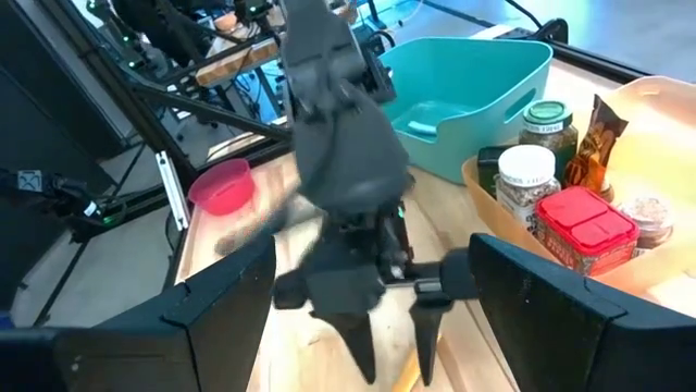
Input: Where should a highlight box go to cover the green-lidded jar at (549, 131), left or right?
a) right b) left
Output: a
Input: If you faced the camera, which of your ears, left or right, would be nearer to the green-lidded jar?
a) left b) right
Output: a
